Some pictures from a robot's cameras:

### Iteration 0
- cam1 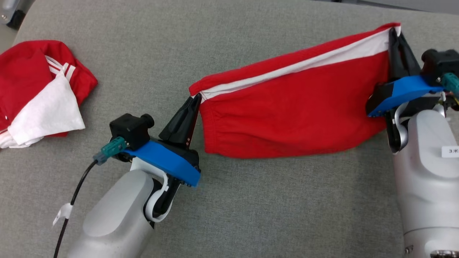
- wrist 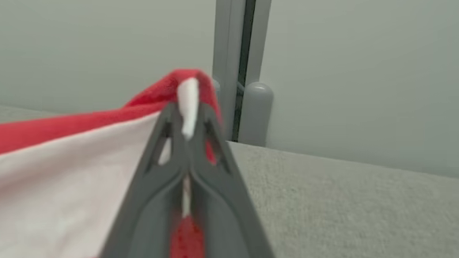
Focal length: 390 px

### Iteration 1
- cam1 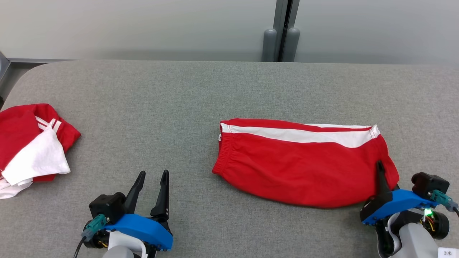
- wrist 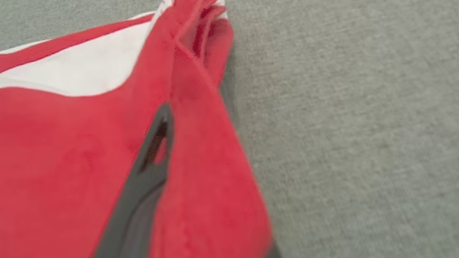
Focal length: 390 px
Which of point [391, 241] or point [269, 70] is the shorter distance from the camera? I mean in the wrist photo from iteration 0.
Point [391, 241].
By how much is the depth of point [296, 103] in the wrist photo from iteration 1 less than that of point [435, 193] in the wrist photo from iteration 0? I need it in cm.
10.0 centimeters.
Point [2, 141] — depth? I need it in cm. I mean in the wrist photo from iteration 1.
13.5 centimeters.
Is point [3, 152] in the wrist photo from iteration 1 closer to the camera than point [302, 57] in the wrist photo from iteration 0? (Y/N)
Y.
